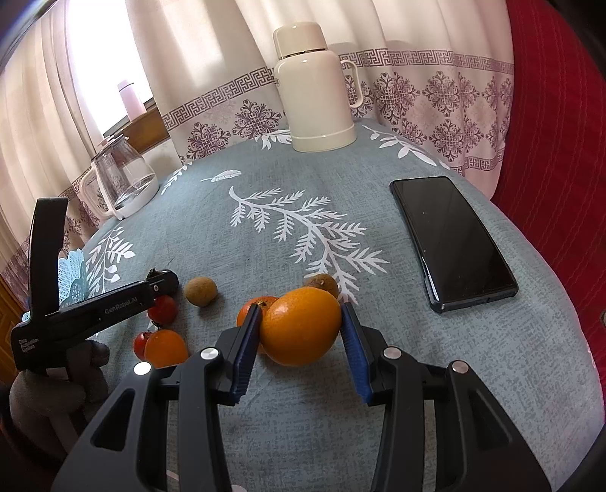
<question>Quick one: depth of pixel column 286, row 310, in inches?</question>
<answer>Approximately 4.1 in.</answer>
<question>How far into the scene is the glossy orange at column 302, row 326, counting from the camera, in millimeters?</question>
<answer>100 mm from the camera.</answer>
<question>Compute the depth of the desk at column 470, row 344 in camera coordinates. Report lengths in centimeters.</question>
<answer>Looks like 10.7 cm.</answer>
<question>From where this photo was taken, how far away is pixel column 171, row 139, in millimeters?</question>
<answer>Somewhere near 531 mm.</answer>
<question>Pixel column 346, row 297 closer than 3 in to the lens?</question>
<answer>nope</answer>
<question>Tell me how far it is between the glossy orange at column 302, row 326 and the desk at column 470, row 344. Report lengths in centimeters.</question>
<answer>approx 10.7 cm</answer>
